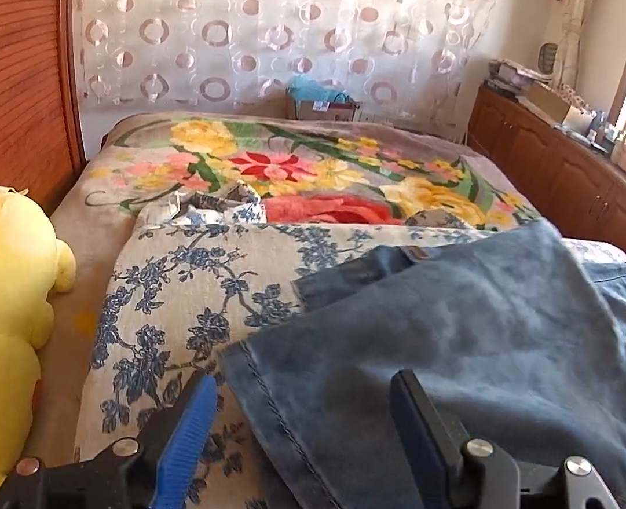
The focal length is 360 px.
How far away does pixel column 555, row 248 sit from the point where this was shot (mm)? roughly 215 millimetres
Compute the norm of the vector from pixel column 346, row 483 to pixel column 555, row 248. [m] roughly 0.209 metres
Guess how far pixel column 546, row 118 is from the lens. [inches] roughly 57.7 inches
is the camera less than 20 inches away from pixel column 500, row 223 no
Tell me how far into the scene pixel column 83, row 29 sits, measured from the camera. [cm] roughly 128.8 centimetres
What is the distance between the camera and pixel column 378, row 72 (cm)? roughly 179.6 centimetres
